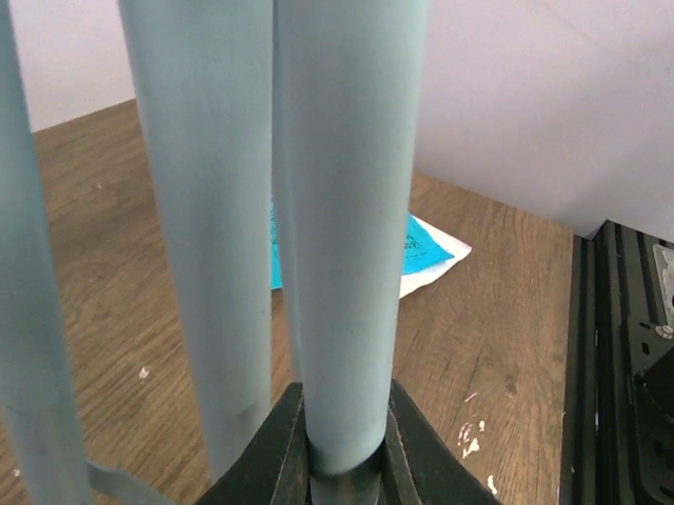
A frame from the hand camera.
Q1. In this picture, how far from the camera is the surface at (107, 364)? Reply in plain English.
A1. The z-distance from the camera to the surface at (107, 364) is 0.314 m.

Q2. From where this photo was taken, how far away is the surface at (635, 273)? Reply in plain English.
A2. The surface at (635, 273) is at a depth of 0.502 m.

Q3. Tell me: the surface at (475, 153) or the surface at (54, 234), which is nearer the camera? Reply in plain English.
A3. Of the surface at (475, 153) and the surface at (54, 234), the lower depth value goes to the surface at (54, 234).

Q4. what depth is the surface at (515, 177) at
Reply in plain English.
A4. The scene depth at the surface at (515, 177) is 0.617 m.

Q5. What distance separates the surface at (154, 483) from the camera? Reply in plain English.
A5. The estimated depth of the surface at (154, 483) from the camera is 0.257 m.

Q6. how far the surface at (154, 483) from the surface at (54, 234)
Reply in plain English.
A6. A string stretched from the surface at (154, 483) to the surface at (54, 234) would measure 0.285 m.

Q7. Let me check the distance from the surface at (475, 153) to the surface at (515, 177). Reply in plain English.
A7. Taking depth into account, the surface at (475, 153) and the surface at (515, 177) are 0.070 m apart.

